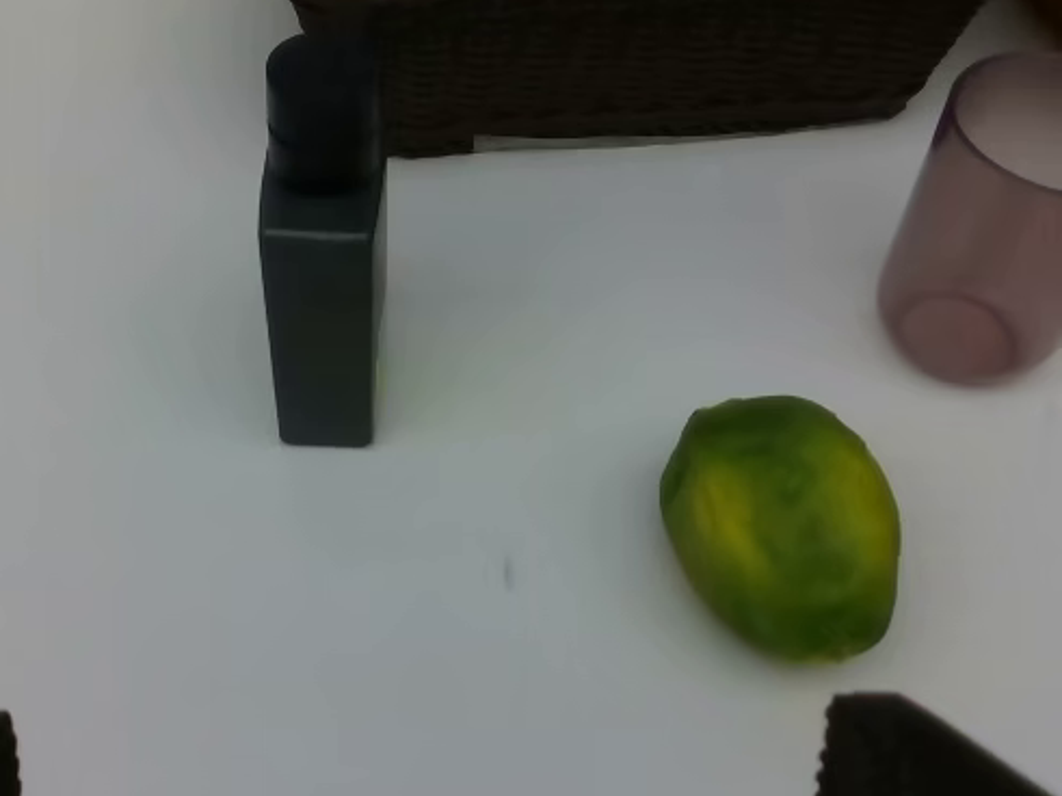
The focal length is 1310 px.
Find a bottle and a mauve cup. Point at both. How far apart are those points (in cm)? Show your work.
Bottle: at (321, 256), depth ≈ 36.8 cm
Mauve cup: at (976, 223), depth ≈ 41.7 cm
Offset across the image ≈ 20.5 cm
Depth offset = 41.7 − 36.8 = 4.9 cm
Distance = √(offset across the image² + depth offset²) = √(20.5² + 4.9²) = 21.1 cm
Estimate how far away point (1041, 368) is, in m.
0.474
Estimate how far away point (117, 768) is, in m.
0.386
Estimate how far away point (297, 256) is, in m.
0.368
